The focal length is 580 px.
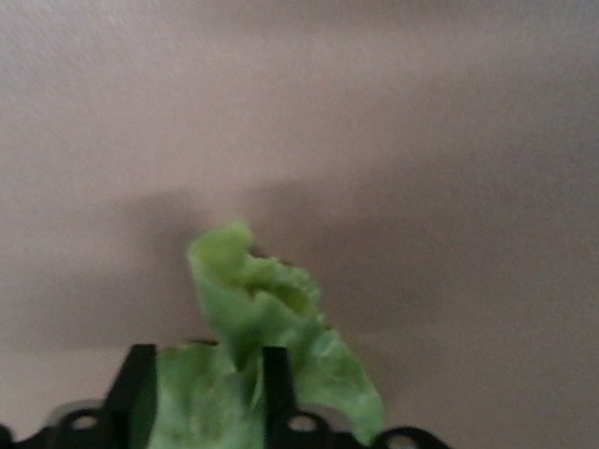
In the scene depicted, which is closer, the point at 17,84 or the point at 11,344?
the point at 17,84

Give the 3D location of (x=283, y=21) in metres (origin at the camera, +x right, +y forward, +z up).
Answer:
(-0.005, 0.155, 0.056)

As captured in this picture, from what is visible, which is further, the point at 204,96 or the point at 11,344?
the point at 11,344

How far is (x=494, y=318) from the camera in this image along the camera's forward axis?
7.70 inches

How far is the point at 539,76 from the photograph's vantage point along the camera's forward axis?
0.538 ft

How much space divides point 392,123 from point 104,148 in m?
0.086

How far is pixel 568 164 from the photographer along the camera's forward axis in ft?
0.573

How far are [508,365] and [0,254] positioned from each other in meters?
0.173

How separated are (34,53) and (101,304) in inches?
3.32

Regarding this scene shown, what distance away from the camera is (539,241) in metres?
0.185

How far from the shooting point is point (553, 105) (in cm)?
16.8

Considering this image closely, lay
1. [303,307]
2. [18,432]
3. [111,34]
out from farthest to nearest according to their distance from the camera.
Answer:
[18,432] > [303,307] > [111,34]

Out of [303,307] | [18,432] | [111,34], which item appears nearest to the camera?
[111,34]

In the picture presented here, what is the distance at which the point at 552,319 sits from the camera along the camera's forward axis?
0.644ft

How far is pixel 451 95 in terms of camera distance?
0.165 m

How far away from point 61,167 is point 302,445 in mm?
110

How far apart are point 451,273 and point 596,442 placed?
8.7 centimetres

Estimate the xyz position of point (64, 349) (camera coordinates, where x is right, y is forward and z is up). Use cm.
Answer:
(-8.2, 19.7, -4.4)

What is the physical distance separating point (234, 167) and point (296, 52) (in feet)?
0.127

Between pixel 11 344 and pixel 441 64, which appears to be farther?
pixel 11 344

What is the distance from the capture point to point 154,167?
0.561 ft

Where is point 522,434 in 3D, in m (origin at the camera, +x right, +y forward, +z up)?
(0.078, 0.216, -0.074)

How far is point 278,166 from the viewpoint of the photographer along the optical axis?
0.172m
